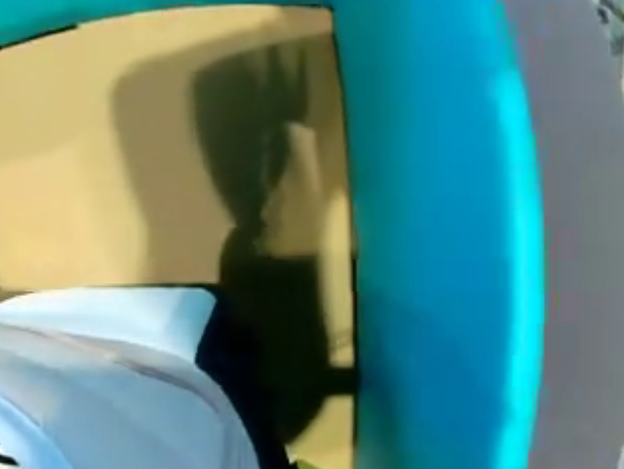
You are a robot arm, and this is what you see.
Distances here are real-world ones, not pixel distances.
The point at (158, 238) is how far from the point at (28, 22)? Reply in plain English.
The estimated distance from the point at (158, 238) to the point at (28, 22) is 6.2 in.
I'd like the distance from the camera to the point at (495, 288). Reply in plain English.
Along the camera's viewing axis, the point at (495, 288) is 3.4 in out.
Estimate how far from the lens the point at (296, 98) is. Reply in plain English.
The scene depth at the point at (296, 98) is 8.5 in.
The point at (495, 288) is how far from the point at (180, 224)? Reply in plain English.
Going straight from the point at (180, 224) to the point at (495, 288) covers 6.3 in.
